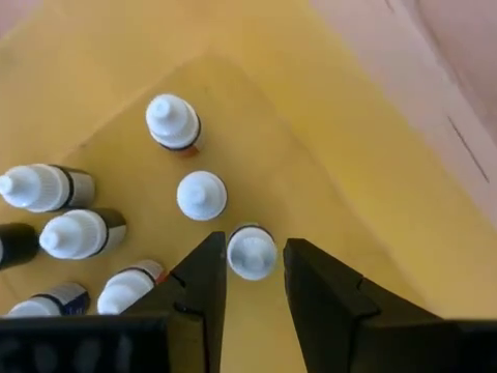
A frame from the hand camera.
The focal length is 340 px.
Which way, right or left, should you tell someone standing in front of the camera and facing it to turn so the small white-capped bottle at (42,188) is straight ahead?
right

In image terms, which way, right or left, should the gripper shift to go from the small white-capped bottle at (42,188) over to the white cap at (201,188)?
right

